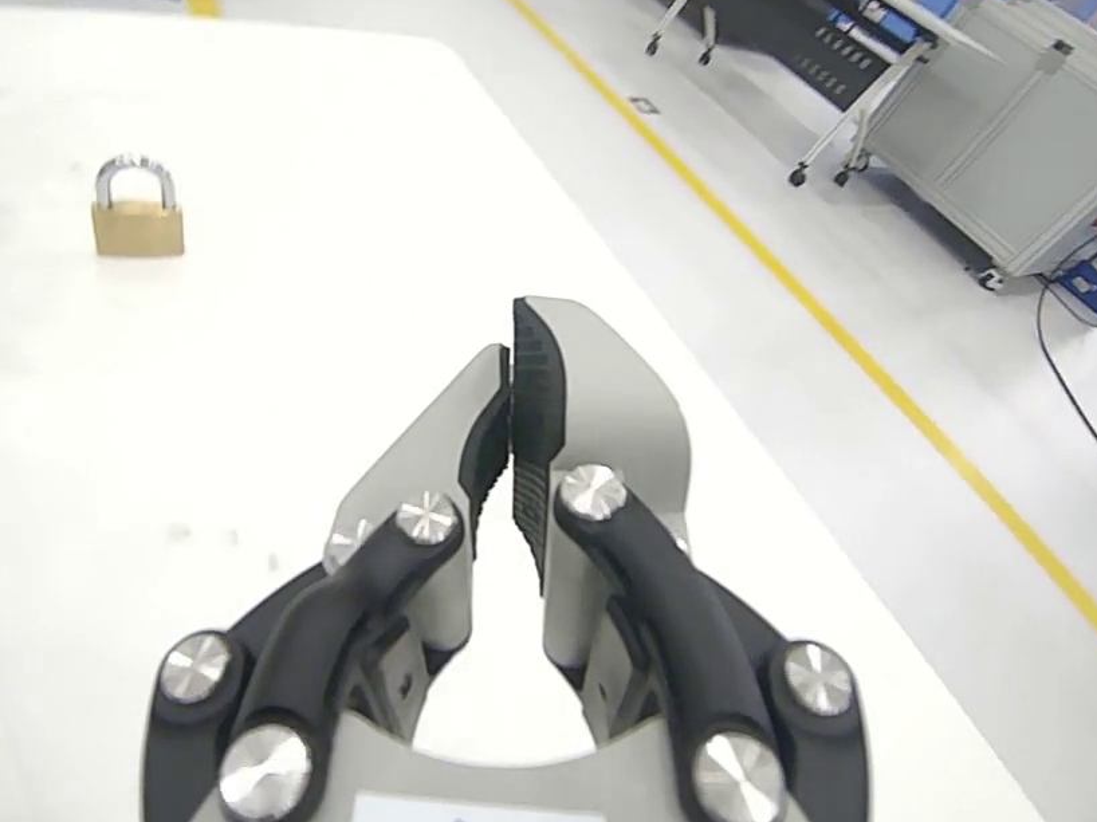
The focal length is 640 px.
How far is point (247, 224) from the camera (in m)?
0.404
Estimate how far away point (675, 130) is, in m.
2.380
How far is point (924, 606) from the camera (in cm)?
123.8
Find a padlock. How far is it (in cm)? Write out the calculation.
Pixel: (129, 227)
Opposite edges: (93, 205), (176, 205)
Span in pixels = 176 − 93 = 83 px
Real span ≈ 4.2 cm
Distance = focal length × real span ÷ span in pixels = 640 × 4.2 ÷ 83 = 32.4 cm
